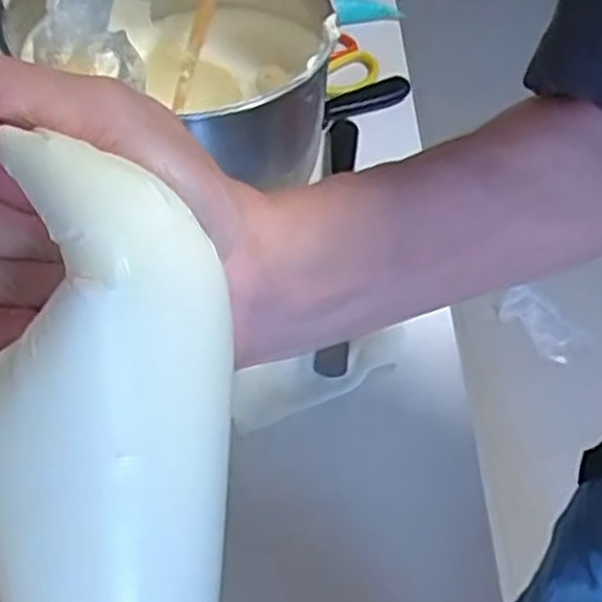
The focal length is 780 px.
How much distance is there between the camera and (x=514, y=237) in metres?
0.316

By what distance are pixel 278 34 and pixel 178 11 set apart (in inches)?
3.58

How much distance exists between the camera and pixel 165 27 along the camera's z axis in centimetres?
66.7

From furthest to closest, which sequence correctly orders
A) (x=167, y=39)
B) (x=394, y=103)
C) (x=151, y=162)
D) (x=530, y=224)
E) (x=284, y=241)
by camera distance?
(x=394, y=103) → (x=167, y=39) → (x=530, y=224) → (x=284, y=241) → (x=151, y=162)

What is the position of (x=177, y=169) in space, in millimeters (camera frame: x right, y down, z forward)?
(-36, -38, 227)

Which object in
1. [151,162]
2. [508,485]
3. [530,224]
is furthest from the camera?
[508,485]

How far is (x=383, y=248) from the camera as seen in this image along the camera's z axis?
0.278m

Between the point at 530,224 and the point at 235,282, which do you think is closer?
the point at 235,282

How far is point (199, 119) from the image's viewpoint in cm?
46.0

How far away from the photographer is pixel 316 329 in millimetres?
276

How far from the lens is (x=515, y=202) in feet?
1.023

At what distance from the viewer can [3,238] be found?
0.228m

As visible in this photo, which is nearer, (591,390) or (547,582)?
(547,582)

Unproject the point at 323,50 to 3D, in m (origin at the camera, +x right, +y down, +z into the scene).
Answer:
(0.015, -0.168, 0.519)

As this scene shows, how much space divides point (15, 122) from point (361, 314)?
0.136m

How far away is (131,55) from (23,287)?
9.1cm

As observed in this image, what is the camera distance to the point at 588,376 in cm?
157.6

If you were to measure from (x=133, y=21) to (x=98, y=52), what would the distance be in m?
0.432

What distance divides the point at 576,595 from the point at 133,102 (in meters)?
0.631

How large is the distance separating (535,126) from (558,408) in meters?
1.345

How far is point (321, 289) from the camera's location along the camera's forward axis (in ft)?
0.867

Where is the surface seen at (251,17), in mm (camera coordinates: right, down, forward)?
(-40, -234, 636)

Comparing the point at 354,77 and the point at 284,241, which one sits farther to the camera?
the point at 354,77
